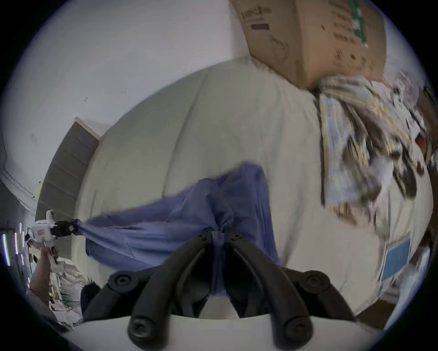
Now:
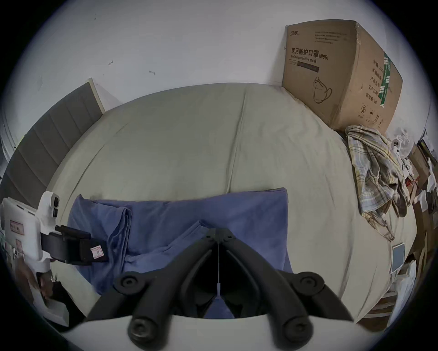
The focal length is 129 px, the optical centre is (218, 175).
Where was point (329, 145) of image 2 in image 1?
[289, 113]
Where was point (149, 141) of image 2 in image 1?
[129, 163]
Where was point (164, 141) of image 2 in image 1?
[137, 161]
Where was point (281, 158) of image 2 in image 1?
[217, 152]
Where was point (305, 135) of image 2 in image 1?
[255, 112]
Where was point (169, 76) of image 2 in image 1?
[140, 88]
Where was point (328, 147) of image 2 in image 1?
[285, 117]
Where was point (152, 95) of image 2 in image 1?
[132, 110]
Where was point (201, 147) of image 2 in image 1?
[157, 160]
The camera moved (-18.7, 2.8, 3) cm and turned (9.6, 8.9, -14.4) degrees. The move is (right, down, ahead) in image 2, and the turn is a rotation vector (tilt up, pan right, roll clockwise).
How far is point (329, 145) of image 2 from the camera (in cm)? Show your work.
Same point in image 1: (289, 113)
Lens distortion: too large to triangulate
Depth by eye ≈ 31.3 cm
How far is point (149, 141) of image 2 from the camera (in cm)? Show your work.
Same point in image 1: (129, 163)
Lens distortion: too large to triangulate
Depth by eye ≈ 34.4 cm
